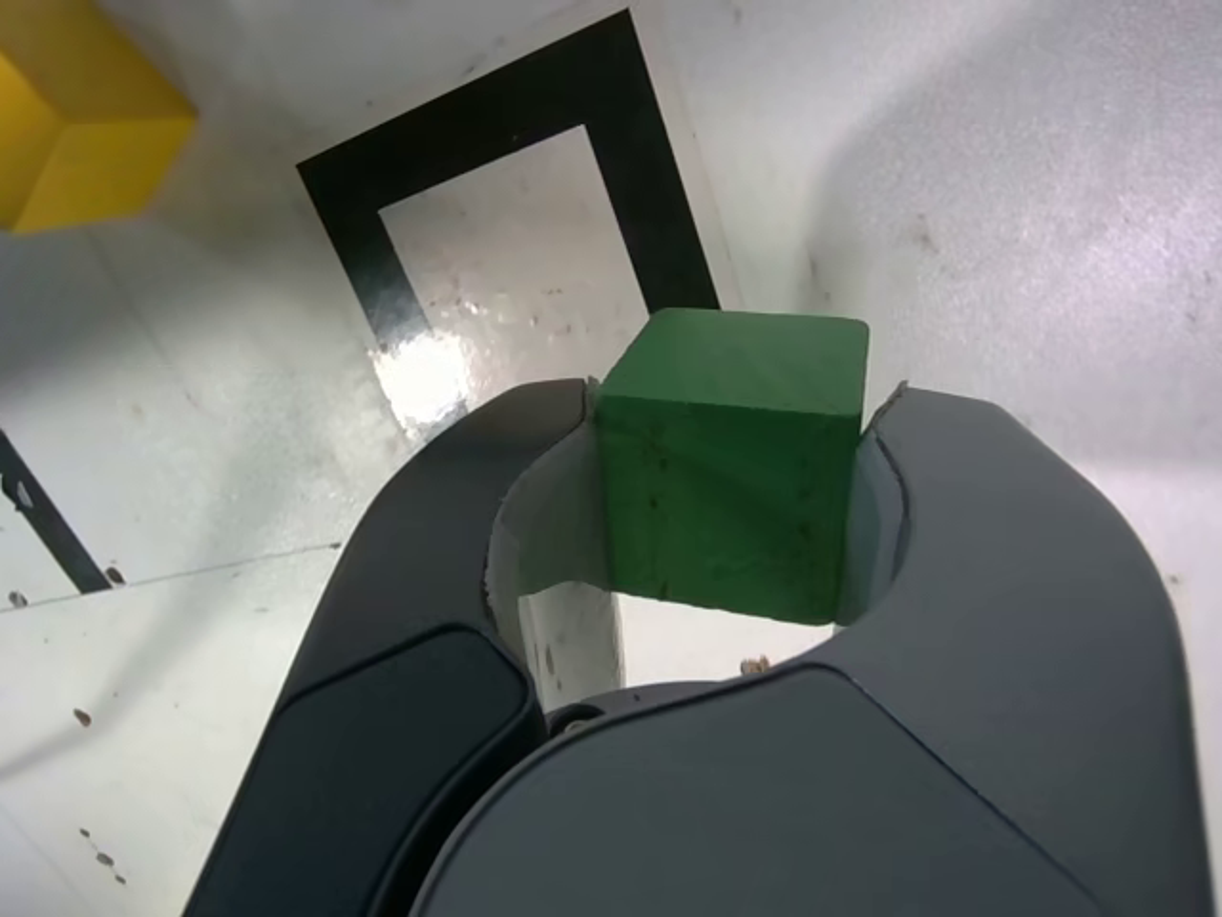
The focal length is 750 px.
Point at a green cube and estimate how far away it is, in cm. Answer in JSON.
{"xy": [736, 469], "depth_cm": 10.5}
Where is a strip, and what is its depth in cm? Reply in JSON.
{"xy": [48, 514], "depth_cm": 28.8}
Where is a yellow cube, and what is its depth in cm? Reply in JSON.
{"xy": [79, 115], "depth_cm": 16.9}
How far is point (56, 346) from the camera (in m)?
0.249
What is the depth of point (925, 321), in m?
0.174
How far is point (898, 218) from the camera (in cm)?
16.6
